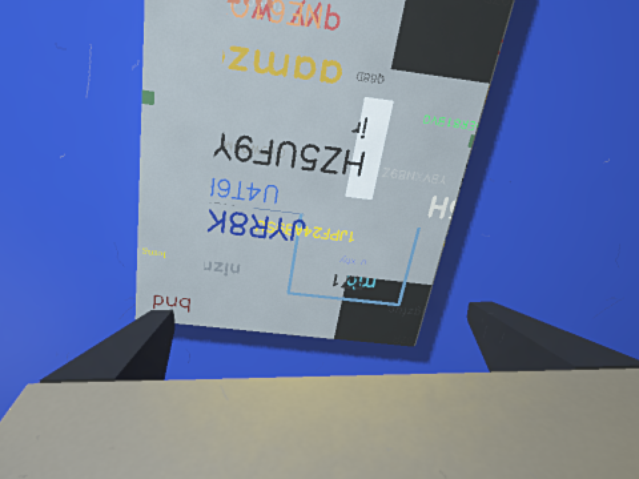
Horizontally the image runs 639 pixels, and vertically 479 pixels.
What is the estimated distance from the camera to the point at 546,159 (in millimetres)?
221

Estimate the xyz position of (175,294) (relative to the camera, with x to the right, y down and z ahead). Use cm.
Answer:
(-6.4, 2.4, 21.0)

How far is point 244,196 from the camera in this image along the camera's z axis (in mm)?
196

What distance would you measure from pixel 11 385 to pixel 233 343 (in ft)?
0.38

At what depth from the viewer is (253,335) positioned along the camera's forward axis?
0.786 feet

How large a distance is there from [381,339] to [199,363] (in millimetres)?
92

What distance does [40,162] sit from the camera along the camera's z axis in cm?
19.6

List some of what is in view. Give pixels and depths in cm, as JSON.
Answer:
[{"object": "book", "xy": [306, 159], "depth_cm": 19.3}]

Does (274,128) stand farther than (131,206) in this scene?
No

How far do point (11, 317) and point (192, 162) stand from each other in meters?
0.12

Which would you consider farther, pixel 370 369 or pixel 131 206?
pixel 370 369

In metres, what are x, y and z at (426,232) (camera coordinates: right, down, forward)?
(0.045, -0.003, 0.211)

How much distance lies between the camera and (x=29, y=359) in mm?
231

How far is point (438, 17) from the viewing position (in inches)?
7.06

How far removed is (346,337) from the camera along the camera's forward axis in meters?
0.23

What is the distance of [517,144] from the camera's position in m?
0.22

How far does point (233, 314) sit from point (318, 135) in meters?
0.09
